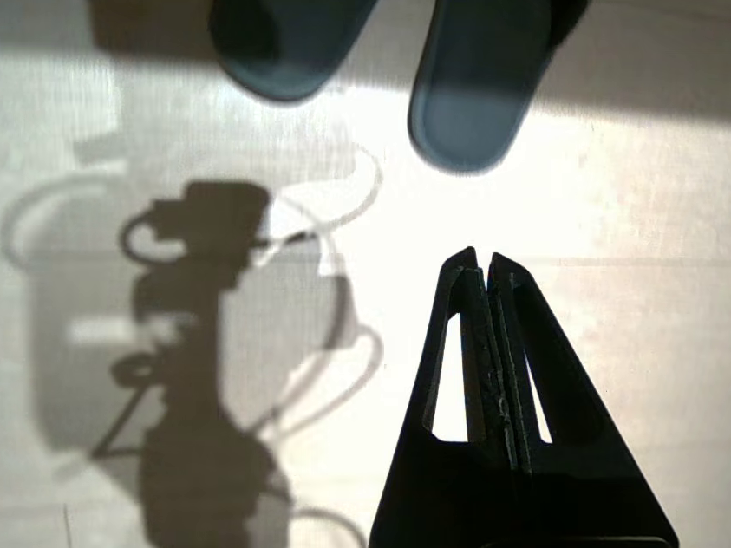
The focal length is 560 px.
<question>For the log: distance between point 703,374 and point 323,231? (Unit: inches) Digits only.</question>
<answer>15.7</answer>
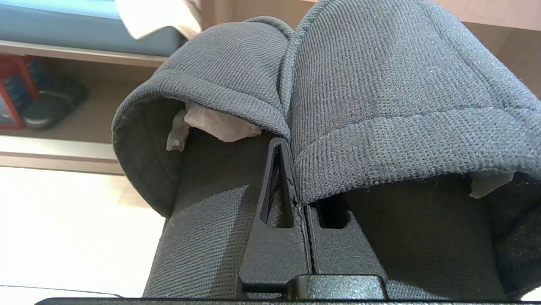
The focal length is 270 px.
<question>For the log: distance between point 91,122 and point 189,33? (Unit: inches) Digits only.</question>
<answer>22.7</answer>
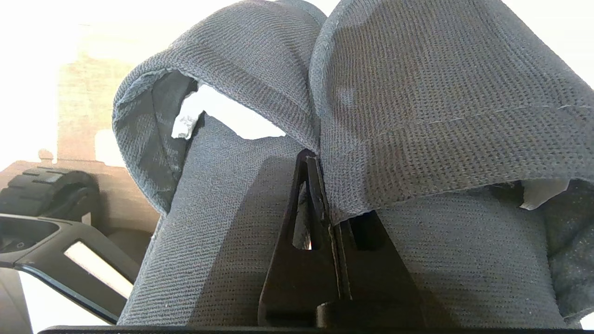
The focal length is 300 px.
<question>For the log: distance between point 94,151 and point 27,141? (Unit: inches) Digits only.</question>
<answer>3.9</answer>
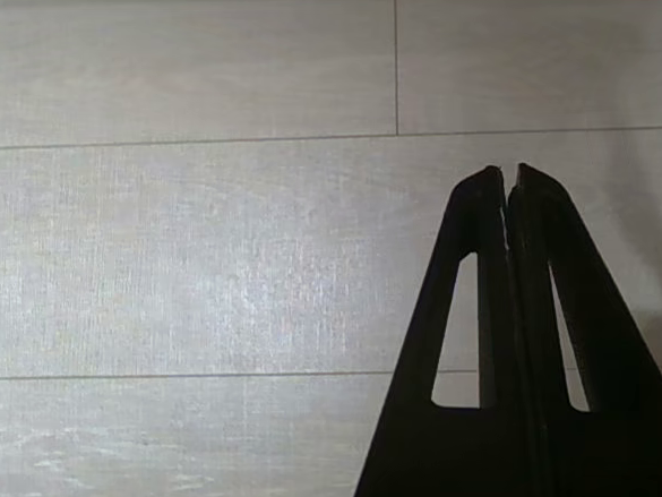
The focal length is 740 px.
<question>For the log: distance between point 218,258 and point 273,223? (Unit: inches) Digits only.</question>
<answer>2.1</answer>
